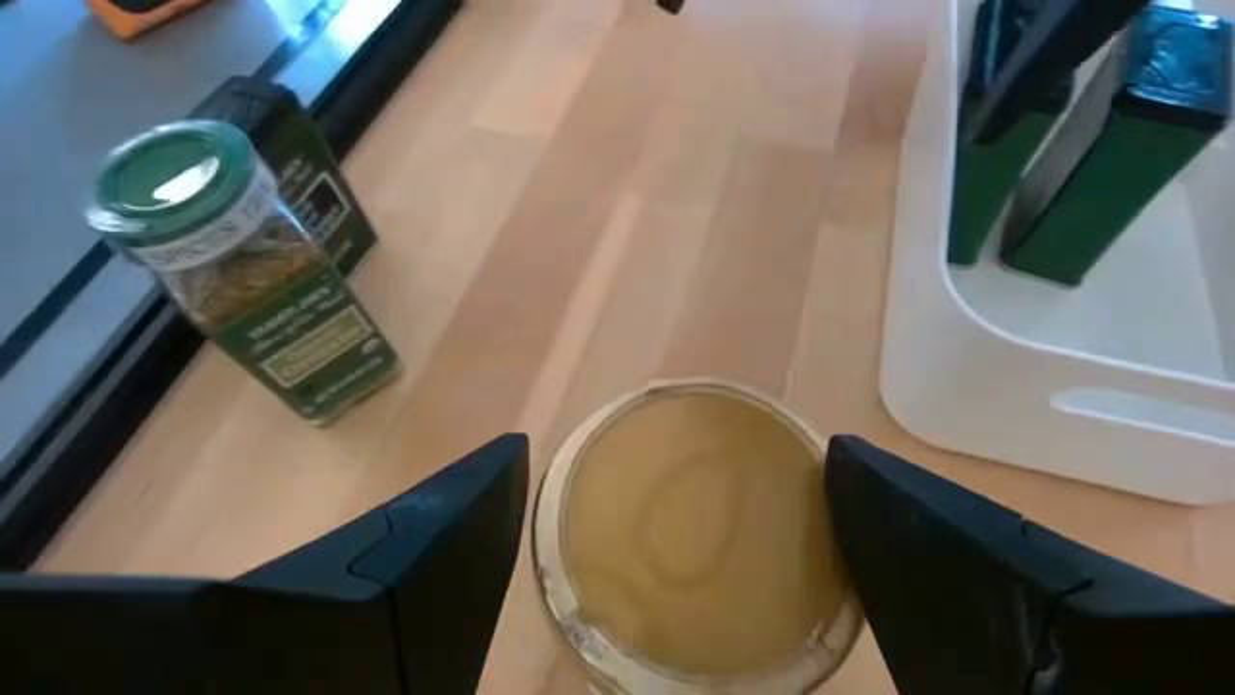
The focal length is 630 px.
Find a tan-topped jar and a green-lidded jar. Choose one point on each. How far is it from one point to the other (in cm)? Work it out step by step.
Tan-topped jar: pixel (689, 516), depth: about 10.8 cm
Green-lidded jar: pixel (242, 271), depth: about 17.6 cm
Offset across the image: about 13.0 cm
Depth offset = 17.6 - 10.8 = 6.8 cm
Straight-line distance = sqrt(offset across the image^2 + depth offset^2) = sqrt(13.0^2 + 6.8^2) = 14.7 cm
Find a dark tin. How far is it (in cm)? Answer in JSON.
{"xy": [290, 163], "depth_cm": 23.3}
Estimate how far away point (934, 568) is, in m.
0.074
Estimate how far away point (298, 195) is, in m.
0.242
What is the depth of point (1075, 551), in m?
0.065
